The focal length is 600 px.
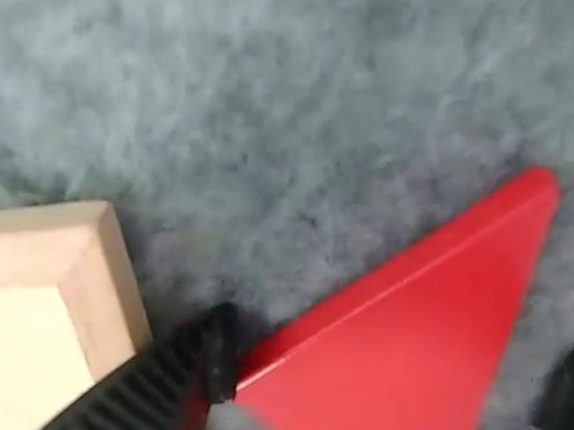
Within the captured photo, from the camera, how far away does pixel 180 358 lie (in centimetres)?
10.2

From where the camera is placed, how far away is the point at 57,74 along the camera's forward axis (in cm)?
9.2

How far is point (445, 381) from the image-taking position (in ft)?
0.369

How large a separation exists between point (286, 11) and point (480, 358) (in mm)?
70

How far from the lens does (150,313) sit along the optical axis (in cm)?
11.3

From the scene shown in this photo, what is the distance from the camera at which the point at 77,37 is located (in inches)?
3.55

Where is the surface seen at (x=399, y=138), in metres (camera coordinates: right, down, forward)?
(0.018, -0.012, 0.098)

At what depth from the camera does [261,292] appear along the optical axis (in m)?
0.112

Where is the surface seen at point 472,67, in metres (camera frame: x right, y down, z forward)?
(0.028, -0.022, 0.093)

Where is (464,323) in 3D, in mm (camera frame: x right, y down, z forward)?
(31, 19, 106)

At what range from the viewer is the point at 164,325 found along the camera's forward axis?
0.376 feet

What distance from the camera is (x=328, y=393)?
0.368 ft

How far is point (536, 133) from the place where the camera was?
0.098 m

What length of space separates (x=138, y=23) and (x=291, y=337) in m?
0.060

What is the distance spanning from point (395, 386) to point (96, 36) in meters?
0.080

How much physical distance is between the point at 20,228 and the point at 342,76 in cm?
5.5

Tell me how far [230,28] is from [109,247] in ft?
0.127

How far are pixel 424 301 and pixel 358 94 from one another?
3.7 centimetres
